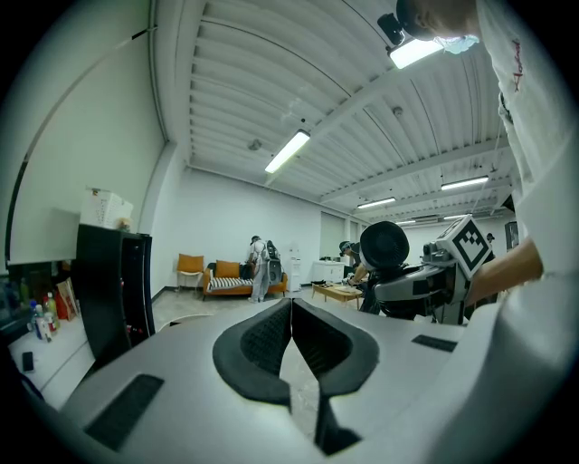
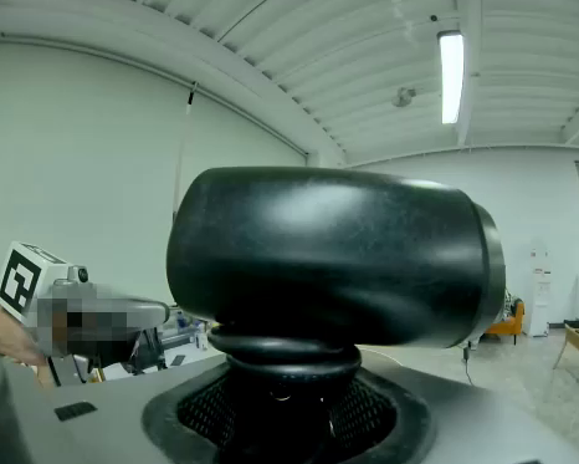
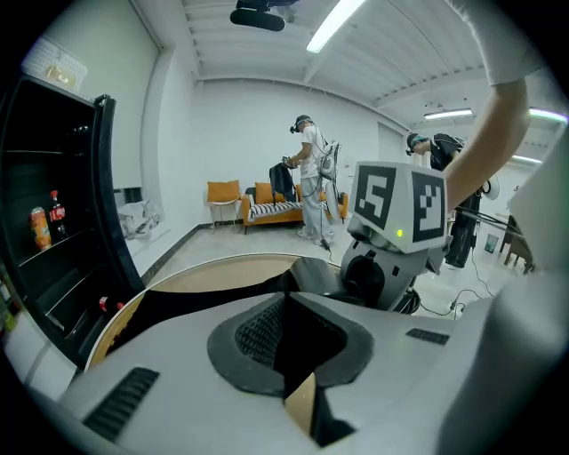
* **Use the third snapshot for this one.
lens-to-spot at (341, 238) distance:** 1.70 metres
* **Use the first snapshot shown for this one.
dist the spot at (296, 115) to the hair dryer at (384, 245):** 2.17 metres
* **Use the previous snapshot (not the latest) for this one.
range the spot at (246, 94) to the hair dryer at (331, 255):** 2.14 metres
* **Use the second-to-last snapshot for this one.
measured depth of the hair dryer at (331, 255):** 0.05 metres
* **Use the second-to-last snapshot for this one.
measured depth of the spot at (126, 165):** 0.99 metres
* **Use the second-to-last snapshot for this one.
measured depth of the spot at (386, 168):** 3.07 metres
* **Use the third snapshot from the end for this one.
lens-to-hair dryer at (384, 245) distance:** 0.19 metres
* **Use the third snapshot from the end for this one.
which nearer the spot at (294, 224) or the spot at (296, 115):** the spot at (296, 115)
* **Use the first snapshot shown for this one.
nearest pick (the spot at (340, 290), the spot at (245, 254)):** the spot at (340, 290)
